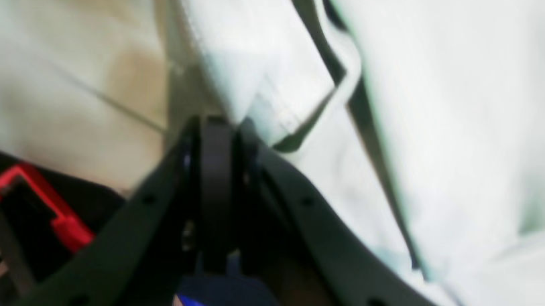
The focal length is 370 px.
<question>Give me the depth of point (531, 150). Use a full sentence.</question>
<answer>Along the camera's viewing axis, point (531, 150) is 0.146 m out.</answer>
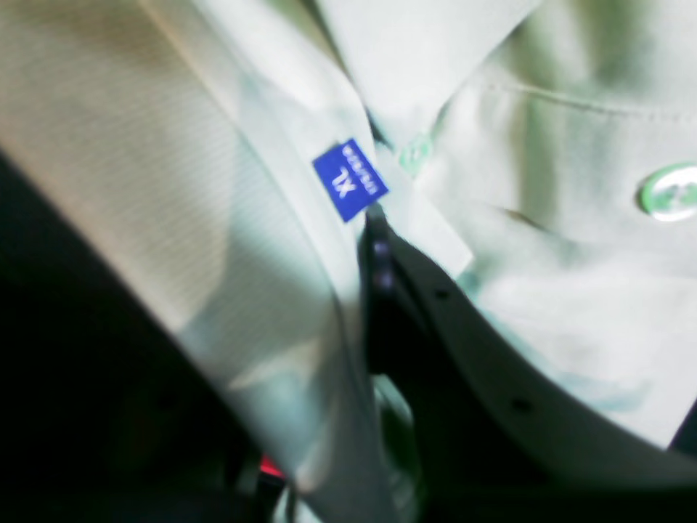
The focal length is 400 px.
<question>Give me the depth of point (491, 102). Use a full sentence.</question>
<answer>Along the camera's viewing axis, point (491, 102) is 0.128 m out.</answer>
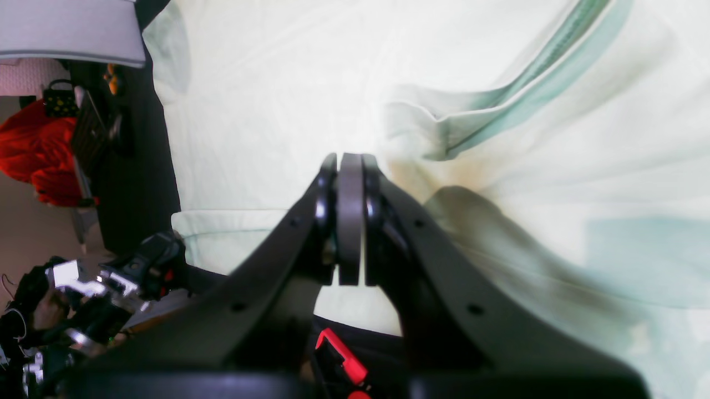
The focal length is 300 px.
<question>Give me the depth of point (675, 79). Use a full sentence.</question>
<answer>Along the camera's viewing axis, point (675, 79) is 0.120 m out.</answer>
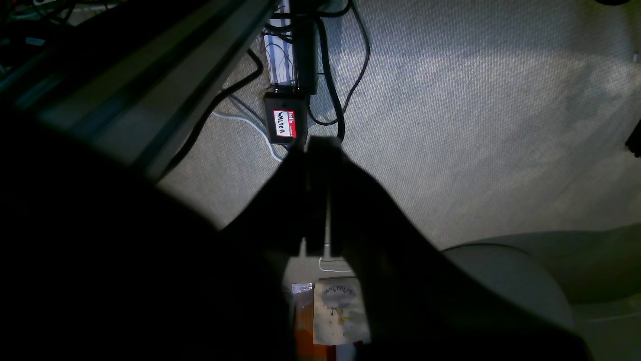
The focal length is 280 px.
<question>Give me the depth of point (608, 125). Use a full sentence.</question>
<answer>Along the camera's viewing axis, point (608, 125) is 0.744 m out.</answer>
